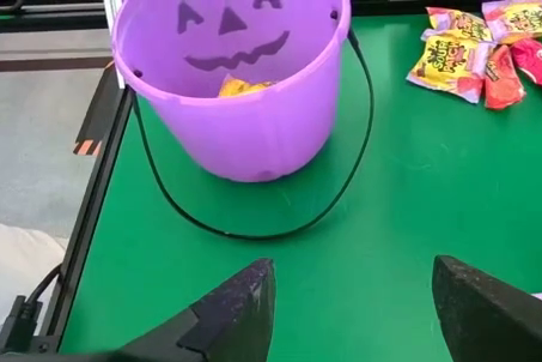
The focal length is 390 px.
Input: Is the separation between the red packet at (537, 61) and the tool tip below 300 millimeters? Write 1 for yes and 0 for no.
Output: 0
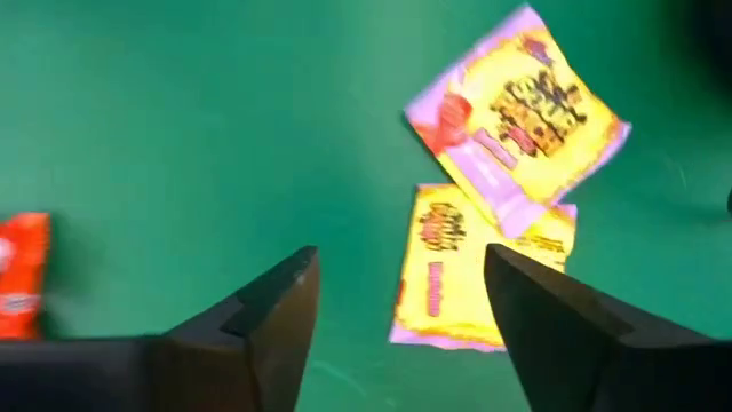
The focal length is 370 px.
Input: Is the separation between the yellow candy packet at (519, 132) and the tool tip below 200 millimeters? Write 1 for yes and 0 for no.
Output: 1
